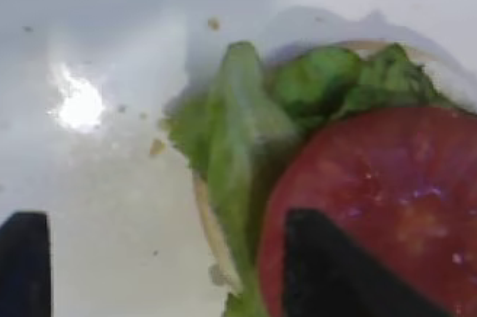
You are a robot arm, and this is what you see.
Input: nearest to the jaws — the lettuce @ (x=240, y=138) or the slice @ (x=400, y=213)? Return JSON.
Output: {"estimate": "lettuce"}
